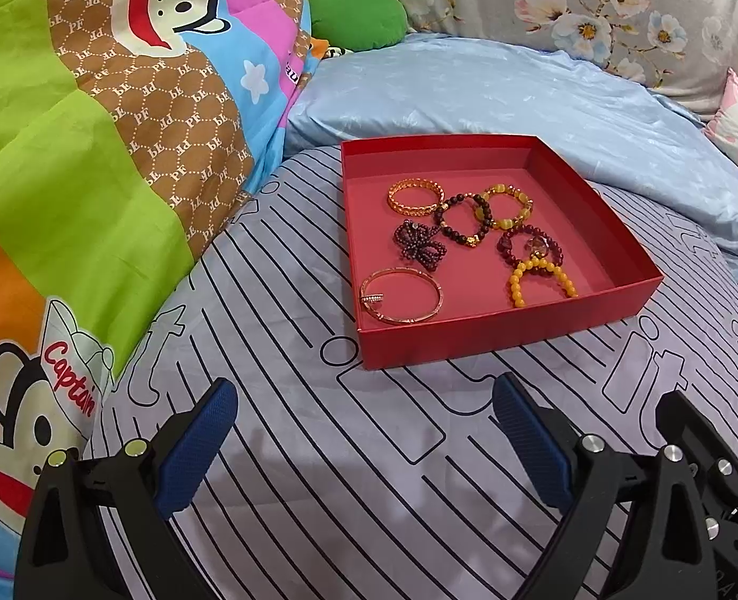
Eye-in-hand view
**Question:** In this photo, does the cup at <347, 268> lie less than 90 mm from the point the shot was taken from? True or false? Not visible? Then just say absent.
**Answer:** absent

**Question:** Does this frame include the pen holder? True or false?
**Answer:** false

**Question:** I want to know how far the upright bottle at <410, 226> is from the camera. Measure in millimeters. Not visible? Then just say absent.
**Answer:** absent

